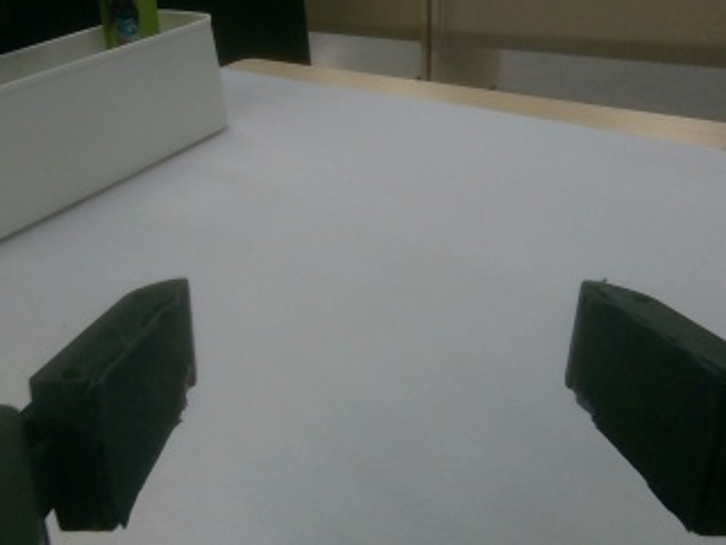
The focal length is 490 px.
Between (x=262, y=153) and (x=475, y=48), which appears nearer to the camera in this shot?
(x=262, y=153)

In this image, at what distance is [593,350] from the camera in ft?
0.300

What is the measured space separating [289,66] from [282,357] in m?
0.492

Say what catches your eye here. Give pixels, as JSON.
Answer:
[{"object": "green case", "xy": [128, 17]}]

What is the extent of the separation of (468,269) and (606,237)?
83mm

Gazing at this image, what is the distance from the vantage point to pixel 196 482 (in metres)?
0.187

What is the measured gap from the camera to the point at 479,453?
0.189 m

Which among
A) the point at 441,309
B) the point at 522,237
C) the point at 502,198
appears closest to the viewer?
the point at 441,309

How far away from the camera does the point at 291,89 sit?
1.690ft

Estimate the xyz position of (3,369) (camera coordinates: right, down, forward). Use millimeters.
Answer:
(-183, 49, 239)

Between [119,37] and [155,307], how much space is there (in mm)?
418

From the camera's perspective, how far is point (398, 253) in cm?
28.8

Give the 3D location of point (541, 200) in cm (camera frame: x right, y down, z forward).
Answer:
(11.2, -4.5, 31.9)

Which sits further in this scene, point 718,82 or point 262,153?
point 718,82

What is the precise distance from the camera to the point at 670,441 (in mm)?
75

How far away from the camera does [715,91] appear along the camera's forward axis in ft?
5.693

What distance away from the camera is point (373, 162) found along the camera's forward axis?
1.236 feet

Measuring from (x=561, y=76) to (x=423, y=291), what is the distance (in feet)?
6.203
